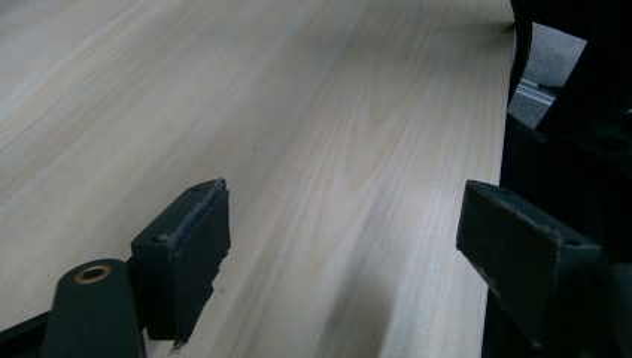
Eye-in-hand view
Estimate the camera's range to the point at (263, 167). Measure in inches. 5.8
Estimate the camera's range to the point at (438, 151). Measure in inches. 6.6
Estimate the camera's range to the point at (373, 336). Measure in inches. 4.6
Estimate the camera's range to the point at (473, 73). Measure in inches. 8.0
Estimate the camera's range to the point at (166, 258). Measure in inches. 2.5
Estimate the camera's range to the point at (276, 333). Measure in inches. 4.5
